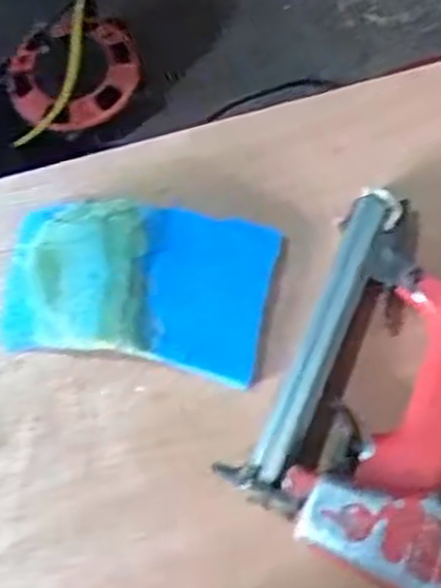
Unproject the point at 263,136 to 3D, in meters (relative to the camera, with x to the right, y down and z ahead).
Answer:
(0.028, -0.102, 0.531)

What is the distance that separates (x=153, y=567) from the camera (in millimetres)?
468

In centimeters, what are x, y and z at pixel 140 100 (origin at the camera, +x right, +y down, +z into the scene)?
(-12.9, -31.4, 133.7)

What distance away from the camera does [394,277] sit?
481 millimetres

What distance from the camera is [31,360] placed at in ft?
1.653

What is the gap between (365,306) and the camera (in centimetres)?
48.5

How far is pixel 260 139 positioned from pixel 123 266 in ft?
0.411

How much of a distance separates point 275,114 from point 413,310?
156 millimetres

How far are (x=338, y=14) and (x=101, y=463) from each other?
1078 millimetres

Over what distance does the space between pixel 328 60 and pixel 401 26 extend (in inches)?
5.38

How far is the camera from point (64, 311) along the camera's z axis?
1.583 ft

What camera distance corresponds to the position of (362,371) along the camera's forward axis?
48.4cm

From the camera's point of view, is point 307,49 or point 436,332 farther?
point 307,49

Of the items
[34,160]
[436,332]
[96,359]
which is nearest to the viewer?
[436,332]

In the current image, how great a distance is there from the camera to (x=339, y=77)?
136.3 cm

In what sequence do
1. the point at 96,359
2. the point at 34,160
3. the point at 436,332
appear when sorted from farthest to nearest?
the point at 34,160
the point at 96,359
the point at 436,332

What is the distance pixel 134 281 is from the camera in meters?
0.484

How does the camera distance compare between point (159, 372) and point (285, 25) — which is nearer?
point (159, 372)

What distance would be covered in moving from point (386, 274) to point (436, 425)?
92 mm

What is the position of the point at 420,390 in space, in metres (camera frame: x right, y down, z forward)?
(0.108, 0.052, 0.450)

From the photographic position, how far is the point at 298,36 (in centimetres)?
136.0

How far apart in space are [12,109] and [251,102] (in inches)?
14.80

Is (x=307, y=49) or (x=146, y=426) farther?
(x=307, y=49)
